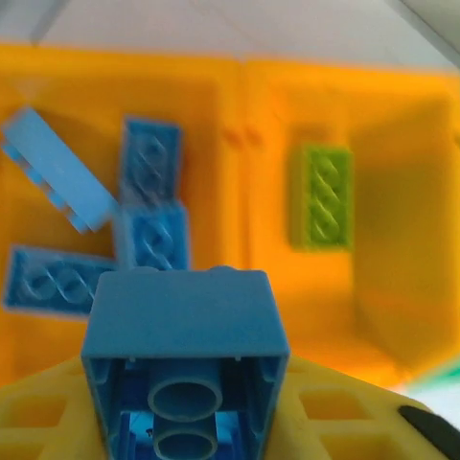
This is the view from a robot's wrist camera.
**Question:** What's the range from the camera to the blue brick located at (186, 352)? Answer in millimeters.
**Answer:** ~59 mm

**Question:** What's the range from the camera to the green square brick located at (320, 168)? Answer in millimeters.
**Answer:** ~226 mm

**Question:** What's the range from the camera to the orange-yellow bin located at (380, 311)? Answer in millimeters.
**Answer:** ~230 mm

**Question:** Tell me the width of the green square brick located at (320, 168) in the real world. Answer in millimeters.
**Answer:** ~37 mm

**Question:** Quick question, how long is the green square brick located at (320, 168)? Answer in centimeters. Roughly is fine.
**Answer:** ~6 cm

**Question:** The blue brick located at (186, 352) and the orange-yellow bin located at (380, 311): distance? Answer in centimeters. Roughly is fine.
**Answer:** ~21 cm

